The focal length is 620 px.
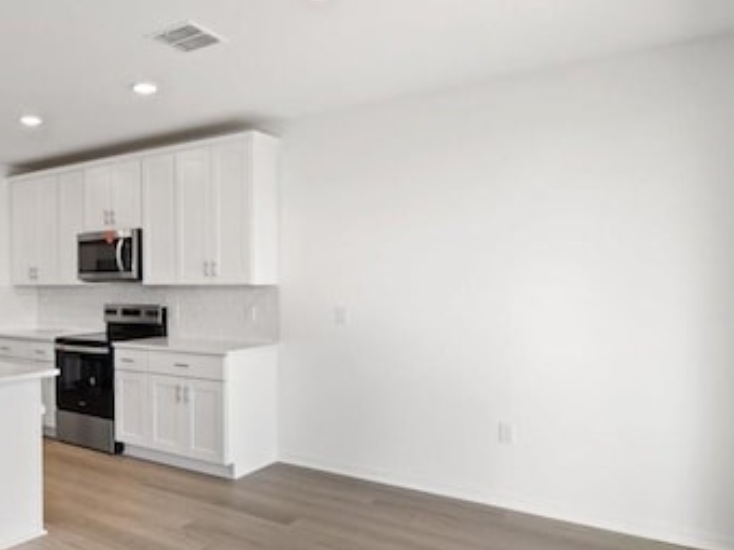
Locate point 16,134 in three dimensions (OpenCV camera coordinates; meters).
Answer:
(-2.83, -1.14, 4.59)

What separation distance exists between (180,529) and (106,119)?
9.57 ft

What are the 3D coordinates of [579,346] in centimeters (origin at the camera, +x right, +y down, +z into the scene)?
(114, 40, 372)

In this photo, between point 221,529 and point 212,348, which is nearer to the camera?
point 221,529

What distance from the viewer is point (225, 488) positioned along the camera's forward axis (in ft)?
13.0

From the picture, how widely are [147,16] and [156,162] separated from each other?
7.32ft

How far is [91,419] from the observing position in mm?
4695

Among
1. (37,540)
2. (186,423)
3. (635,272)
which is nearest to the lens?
(37,540)

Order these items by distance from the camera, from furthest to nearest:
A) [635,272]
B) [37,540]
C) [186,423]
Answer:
[186,423] > [635,272] > [37,540]

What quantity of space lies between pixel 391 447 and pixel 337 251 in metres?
1.39

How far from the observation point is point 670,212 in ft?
11.5

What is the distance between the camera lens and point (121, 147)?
5292mm

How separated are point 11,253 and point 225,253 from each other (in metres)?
2.81

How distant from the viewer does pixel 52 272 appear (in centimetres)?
540

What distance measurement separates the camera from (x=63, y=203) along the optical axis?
532cm

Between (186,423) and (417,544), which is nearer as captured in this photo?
(417,544)

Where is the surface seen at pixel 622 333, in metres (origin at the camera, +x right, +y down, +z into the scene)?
(1.32, 0.32, 3.62)

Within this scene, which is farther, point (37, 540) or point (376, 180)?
point (376, 180)

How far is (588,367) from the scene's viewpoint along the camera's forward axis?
3.70m

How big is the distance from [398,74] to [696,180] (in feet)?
5.33

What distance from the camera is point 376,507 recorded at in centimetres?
375

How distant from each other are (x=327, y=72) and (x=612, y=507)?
289cm

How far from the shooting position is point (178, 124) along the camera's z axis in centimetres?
456
